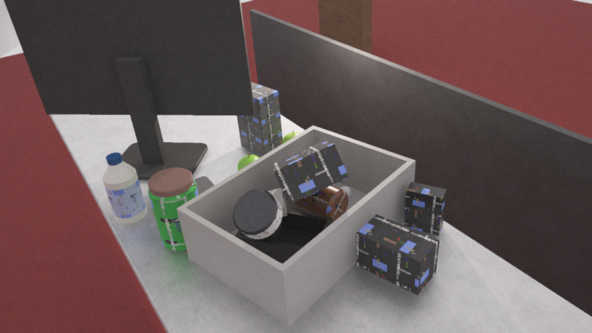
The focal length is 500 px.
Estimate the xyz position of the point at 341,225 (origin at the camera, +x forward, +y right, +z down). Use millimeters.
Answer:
(824, 75, 98)

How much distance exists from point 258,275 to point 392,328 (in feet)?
0.744

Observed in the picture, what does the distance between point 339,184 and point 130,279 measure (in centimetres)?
125.5

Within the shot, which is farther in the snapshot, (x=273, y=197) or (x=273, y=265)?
(x=273, y=197)

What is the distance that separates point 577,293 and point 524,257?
13.6 centimetres

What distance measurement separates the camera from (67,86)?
1.185m

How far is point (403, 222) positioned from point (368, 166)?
0.137 meters

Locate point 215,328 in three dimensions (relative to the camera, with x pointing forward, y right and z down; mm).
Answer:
(806, -131, 263)

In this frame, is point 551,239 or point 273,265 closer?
point 273,265

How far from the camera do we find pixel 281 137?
4.133 feet

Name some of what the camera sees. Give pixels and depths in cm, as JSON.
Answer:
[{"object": "can", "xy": [258, 214], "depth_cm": 86.6}, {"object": "monitor", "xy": [139, 66], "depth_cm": 109.7}, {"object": "box", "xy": [309, 171], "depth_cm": 86.8}]

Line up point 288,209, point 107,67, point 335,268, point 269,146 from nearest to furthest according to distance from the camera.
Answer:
point 335,268 → point 288,209 → point 107,67 → point 269,146

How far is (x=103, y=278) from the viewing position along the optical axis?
203.6 cm

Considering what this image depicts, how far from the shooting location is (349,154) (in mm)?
1064

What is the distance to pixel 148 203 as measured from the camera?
1115mm

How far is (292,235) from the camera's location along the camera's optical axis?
3.210 feet

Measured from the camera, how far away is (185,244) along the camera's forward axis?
0.958 metres

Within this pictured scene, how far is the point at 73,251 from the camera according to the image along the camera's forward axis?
219.5 centimetres
